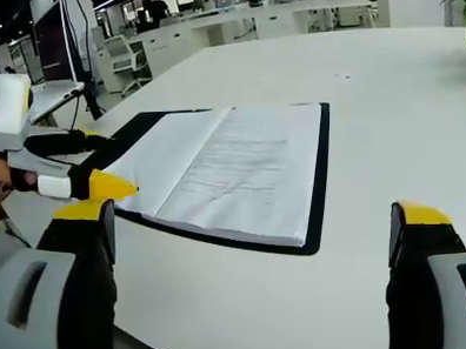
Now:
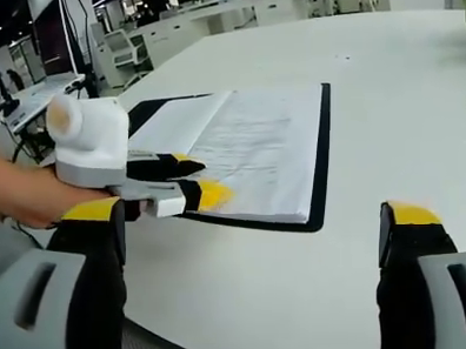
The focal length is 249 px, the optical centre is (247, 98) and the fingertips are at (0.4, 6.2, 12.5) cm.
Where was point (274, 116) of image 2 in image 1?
[272, 137]
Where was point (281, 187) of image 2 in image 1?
[278, 209]
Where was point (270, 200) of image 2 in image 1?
[267, 221]
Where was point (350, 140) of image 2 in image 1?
[348, 162]
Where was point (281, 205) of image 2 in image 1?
[278, 227]
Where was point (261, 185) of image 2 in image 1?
[259, 205]
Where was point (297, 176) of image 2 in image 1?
[294, 199]
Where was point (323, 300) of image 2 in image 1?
[319, 319]
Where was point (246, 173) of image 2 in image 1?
[243, 192]
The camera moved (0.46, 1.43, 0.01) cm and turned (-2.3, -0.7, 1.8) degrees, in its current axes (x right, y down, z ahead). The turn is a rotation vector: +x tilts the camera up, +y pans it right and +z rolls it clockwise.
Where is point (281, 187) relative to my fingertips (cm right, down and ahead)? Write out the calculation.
In image 1: (278, 209)
Lens distortion: small
With the camera's turn undone = (278, 209) rotated by (2.3, 0.7, -1.8) degrees = (284, 196)
Parallax in y = 196 - 187 = 9 px, too small to triangulate
Depth ≈ 25.3 cm
Right of the camera ≈ 3.6 cm
Down from the camera ≈ 9.6 cm
Offset = (right, down, depth) - fingertips = (3.6, 9.6, 25.3) - (0.4, 6.2, 12.5) = (3.2, 3.4, 12.8) cm
Would the fingertips close on that exact spot? no
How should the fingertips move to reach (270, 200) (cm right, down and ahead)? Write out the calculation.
In image 1: (267, 221)
Lens distortion: too large to triangulate
Depth ≈ 24.0 cm
Right of the camera ≈ 2.3 cm
Down from the camera ≈ 10.5 cm
Offset = (right, down, depth) - fingertips = (2.3, 10.5, 24.0) - (0.4, 6.2, 12.5) = (1.9, 4.3, 11.5) cm
Would the fingertips close on that exact spot? no
